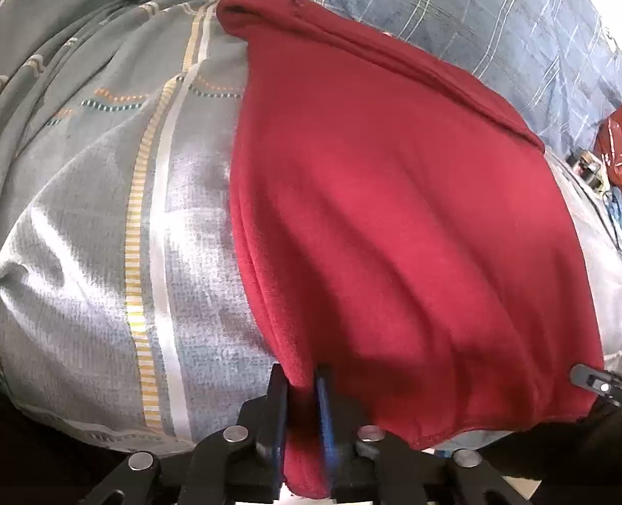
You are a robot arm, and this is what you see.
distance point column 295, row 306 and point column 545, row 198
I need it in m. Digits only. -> 0.295
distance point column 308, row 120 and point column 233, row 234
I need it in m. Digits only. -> 0.091
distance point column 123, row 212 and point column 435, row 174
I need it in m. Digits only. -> 0.186
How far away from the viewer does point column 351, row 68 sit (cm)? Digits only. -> 23.5
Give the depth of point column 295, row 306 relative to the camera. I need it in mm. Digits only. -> 125
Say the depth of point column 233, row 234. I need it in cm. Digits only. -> 12.8
